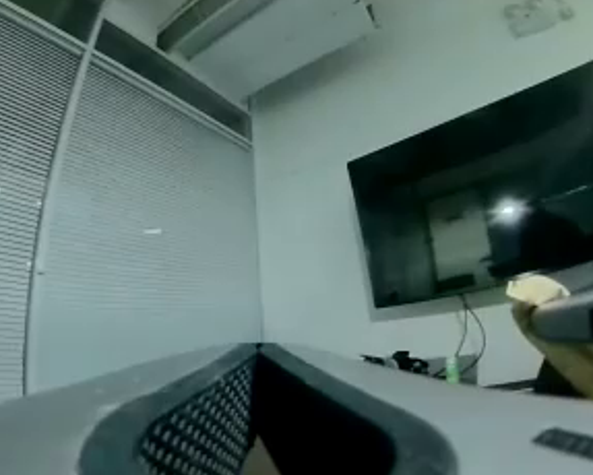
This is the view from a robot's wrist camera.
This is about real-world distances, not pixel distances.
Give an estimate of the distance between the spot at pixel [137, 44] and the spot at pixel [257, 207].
4.2 ft
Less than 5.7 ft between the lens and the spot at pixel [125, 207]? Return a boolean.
true
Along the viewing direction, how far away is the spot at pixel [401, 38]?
5.8 ft
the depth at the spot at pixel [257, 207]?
6.8 ft
